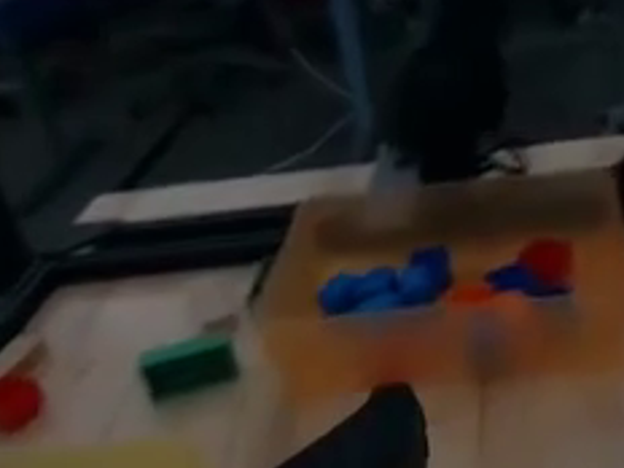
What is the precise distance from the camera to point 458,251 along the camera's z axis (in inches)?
28.61

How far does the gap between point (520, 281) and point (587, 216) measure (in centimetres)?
10.5

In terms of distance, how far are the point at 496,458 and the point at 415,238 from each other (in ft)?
0.865

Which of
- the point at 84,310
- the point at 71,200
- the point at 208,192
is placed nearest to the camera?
the point at 84,310

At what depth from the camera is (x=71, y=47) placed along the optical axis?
4519mm

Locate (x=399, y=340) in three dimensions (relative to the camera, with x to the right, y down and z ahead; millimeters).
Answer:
(58, 70, 571)

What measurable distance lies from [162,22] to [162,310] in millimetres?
3644

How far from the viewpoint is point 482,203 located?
0.709 metres

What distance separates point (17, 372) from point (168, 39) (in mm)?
3697

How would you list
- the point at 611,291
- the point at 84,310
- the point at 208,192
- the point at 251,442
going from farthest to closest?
the point at 208,192 > the point at 84,310 > the point at 251,442 > the point at 611,291

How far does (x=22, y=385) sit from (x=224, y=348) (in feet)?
0.479

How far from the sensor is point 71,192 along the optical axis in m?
3.367

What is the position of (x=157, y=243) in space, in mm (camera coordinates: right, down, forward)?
(-135, 10, 854)

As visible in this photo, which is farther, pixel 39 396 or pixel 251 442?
pixel 39 396

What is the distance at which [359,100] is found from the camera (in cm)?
317.8

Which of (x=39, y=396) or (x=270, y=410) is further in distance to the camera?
(x=39, y=396)

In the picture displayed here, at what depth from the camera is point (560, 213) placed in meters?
0.695

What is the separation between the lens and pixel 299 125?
3.500m

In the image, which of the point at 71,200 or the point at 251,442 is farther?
the point at 71,200

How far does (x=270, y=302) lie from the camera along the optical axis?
2.046ft

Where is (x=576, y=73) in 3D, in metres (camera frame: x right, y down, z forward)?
(1.054, -0.646, 3.386)

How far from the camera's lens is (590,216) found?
0.688 m

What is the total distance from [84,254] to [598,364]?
0.496m
